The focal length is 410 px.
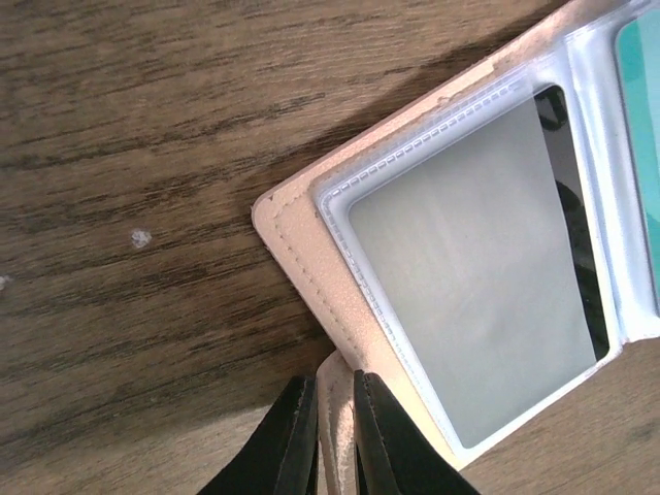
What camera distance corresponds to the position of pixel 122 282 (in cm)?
7.9

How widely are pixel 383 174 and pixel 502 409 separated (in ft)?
0.262

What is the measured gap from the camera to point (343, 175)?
82mm

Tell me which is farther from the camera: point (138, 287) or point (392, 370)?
point (392, 370)

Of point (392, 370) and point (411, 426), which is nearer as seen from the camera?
point (411, 426)

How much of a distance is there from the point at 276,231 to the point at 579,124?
0.242 feet

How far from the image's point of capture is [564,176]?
97 millimetres

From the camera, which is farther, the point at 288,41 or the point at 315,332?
the point at 315,332

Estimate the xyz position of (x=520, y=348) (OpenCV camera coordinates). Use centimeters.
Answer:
(5.1, 2.7, 11.0)

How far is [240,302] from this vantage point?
8.8 cm

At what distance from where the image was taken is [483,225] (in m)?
0.094

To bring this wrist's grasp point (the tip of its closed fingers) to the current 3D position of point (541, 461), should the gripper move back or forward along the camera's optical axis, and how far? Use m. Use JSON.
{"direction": "forward", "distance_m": 0.048}

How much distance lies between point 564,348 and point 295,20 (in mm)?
110

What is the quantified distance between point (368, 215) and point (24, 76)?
0.064 m

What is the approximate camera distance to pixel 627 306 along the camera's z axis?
11.6 cm

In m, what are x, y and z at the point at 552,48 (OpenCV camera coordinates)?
(0.047, -0.043, 0.086)

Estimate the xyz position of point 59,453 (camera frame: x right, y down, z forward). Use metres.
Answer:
(-0.060, 0.044, 0.087)

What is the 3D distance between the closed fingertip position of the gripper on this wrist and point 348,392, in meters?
0.007

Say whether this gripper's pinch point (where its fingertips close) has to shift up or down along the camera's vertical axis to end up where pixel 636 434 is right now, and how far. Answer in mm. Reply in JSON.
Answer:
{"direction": "down", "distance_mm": 37}

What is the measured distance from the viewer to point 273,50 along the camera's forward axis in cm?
7.4

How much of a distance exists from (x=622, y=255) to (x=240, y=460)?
109 millimetres

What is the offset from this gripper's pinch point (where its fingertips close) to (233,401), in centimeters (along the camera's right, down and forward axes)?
(-2.5, 0.1, 0.1)

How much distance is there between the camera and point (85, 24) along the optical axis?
0.065m

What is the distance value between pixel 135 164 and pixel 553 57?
88mm

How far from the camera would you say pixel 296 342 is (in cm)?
9.6
